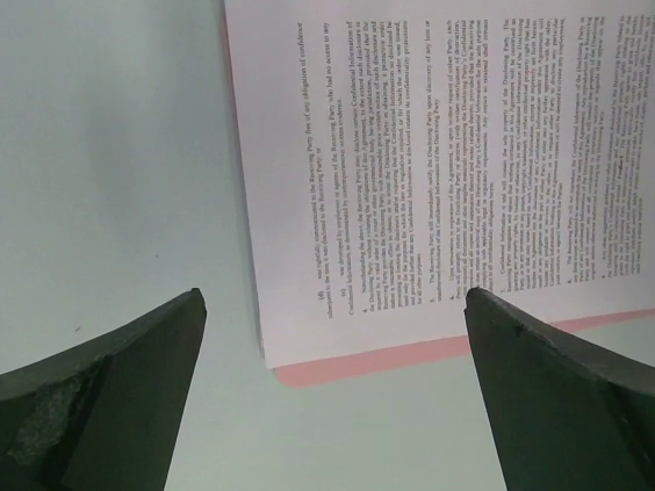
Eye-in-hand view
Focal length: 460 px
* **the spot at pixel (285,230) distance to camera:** 261 millimetres
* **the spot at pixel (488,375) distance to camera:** 125 millimetres
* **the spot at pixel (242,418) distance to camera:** 287 millimetres
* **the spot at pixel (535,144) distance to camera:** 271 millimetres
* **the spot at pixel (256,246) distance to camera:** 261 millimetres
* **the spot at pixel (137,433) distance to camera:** 101 millimetres
